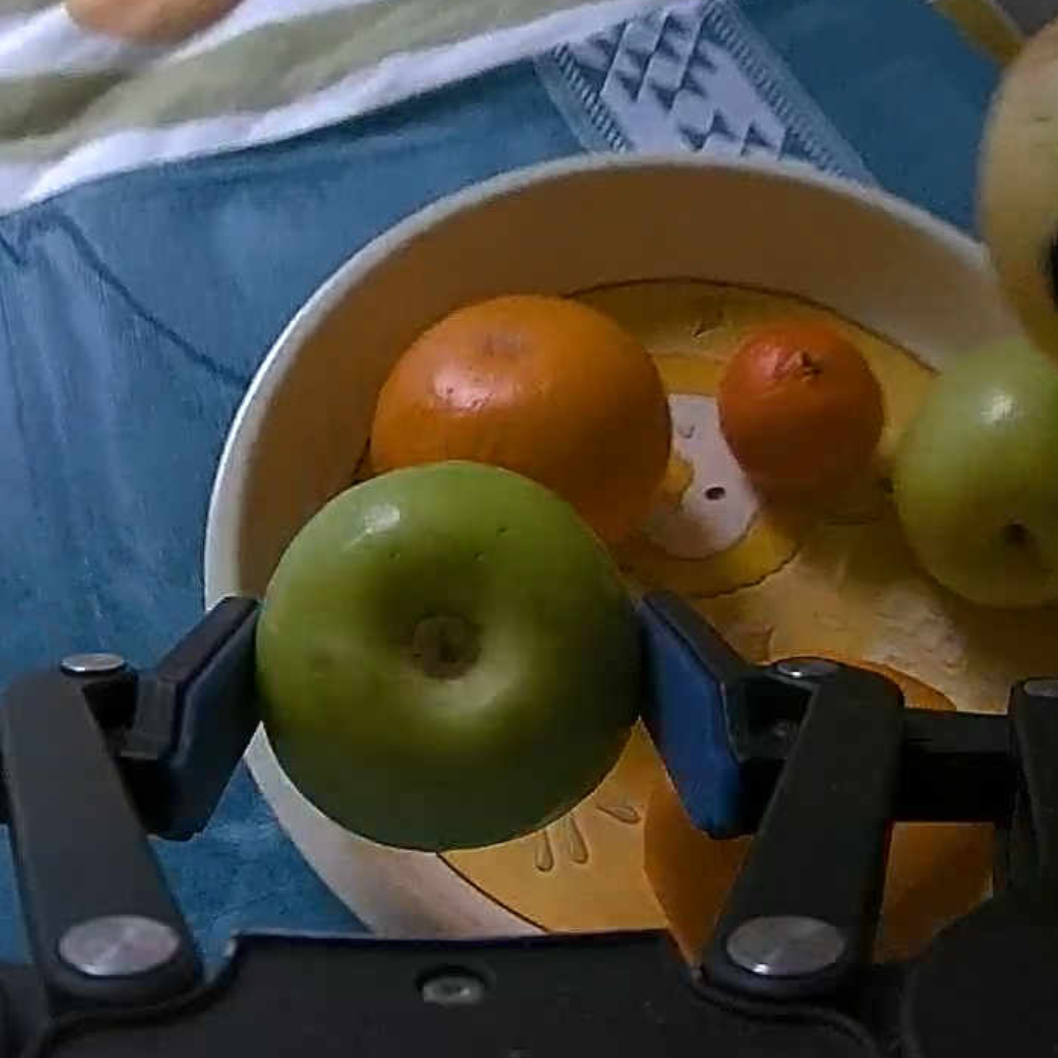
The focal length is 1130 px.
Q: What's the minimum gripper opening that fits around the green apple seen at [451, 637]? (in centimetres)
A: approximately 4.4 cm
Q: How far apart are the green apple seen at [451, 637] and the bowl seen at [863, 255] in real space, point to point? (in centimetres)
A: approximately 17.9 cm
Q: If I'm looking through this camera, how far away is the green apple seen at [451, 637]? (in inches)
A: approximately 4.9 in
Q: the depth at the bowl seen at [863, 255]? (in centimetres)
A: approximately 26.1 cm
